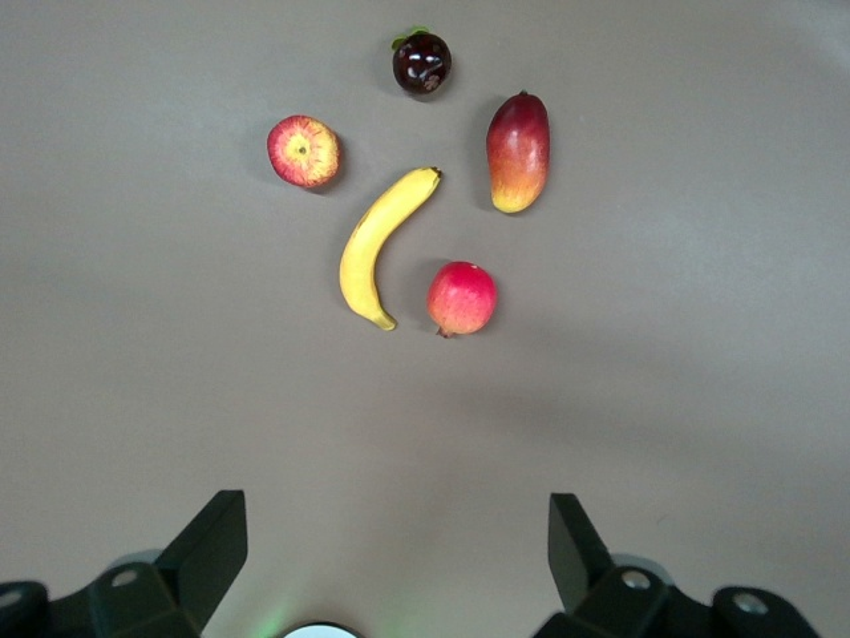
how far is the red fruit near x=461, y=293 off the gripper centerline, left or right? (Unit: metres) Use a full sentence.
The left/right gap between the gripper fingers and the red fruit near x=461, y=293 measures 0.044 metres to the right.
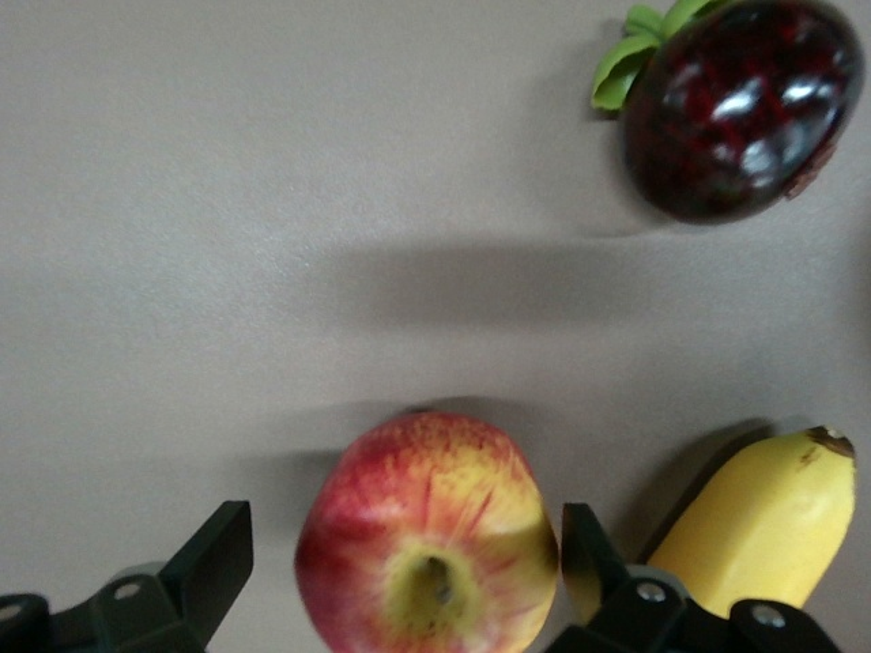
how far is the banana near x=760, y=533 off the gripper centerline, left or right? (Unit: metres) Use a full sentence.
The left/right gap between the gripper fingers and the banana near x=760, y=533 measures 0.110 metres to the right.
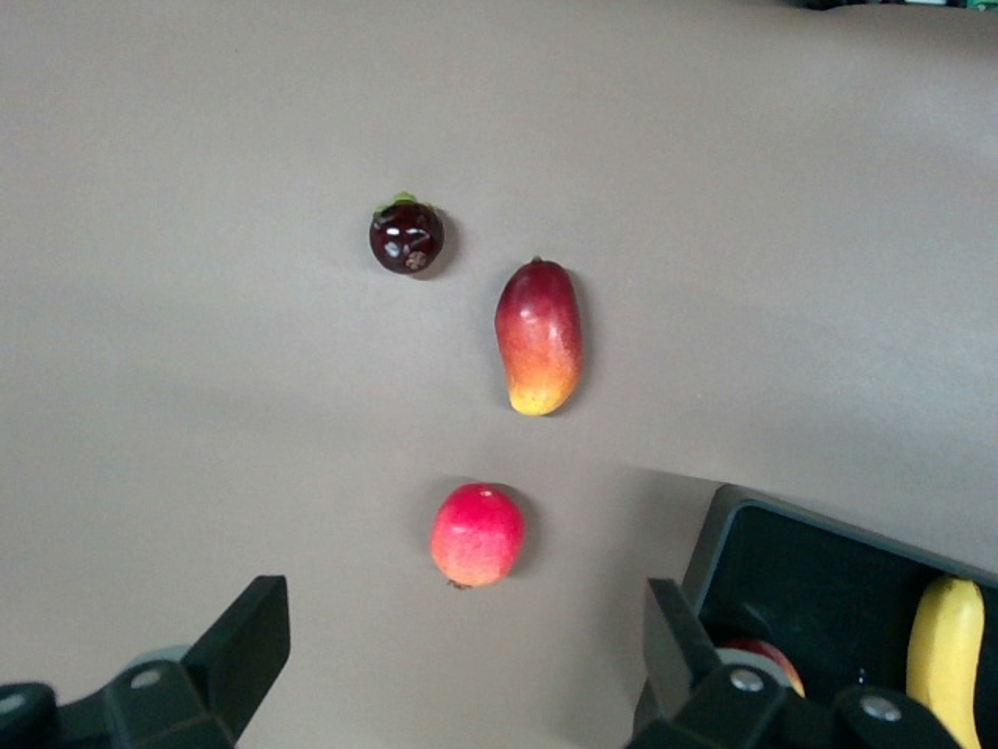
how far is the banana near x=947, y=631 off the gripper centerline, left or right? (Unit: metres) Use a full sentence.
The left/right gap between the gripper fingers and the banana near x=947, y=631 measures 0.325 metres to the right.
